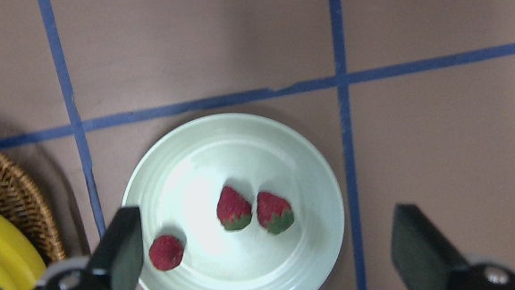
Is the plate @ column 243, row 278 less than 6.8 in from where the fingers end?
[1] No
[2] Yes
[1]

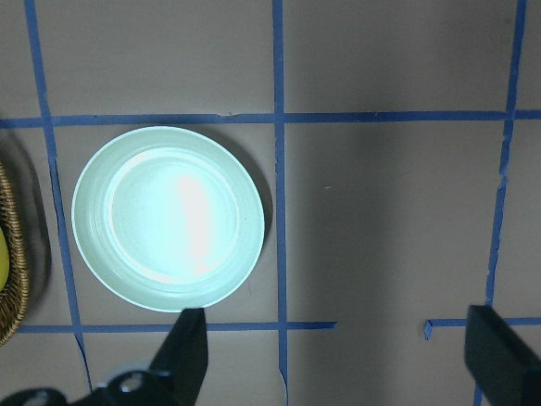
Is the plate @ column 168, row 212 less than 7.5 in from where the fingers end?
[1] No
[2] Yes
[1]

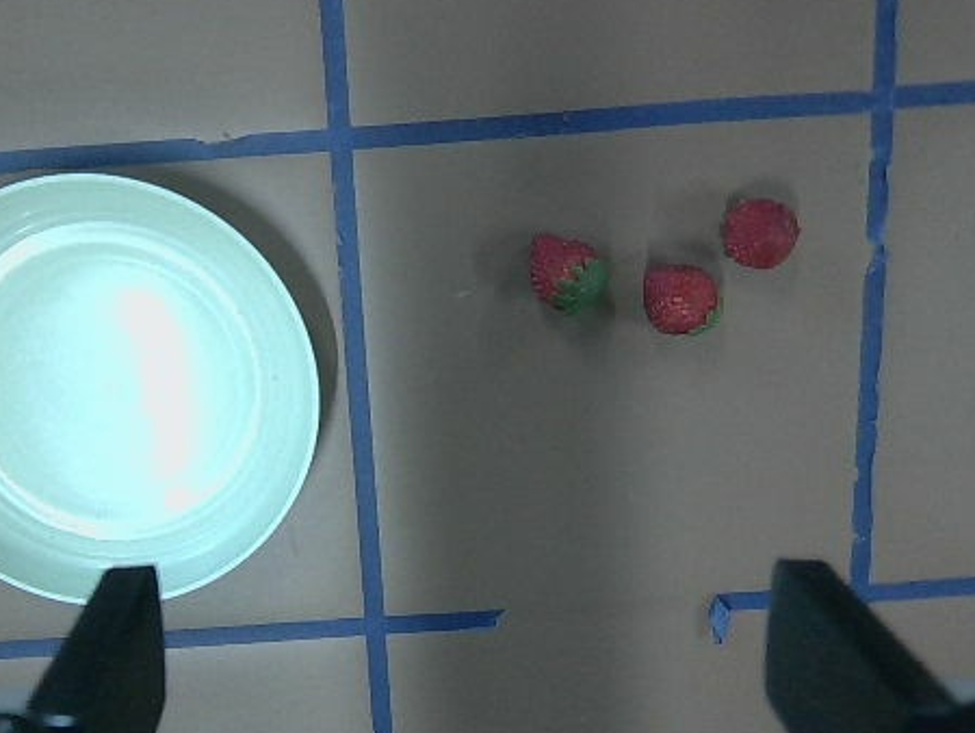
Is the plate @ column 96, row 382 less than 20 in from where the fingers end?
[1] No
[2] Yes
[2]

